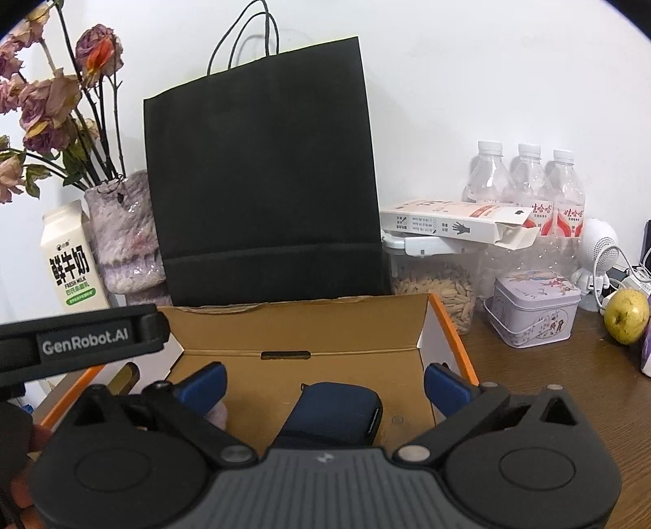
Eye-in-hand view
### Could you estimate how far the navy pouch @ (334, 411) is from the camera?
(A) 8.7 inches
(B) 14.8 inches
A

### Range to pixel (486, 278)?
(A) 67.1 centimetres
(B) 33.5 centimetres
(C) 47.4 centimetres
B

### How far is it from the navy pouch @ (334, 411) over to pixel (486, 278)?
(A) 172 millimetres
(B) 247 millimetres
B

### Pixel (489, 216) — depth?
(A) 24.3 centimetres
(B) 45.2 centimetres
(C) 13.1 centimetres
A

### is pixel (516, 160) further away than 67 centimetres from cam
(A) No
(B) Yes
A

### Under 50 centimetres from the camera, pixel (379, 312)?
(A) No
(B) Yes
B

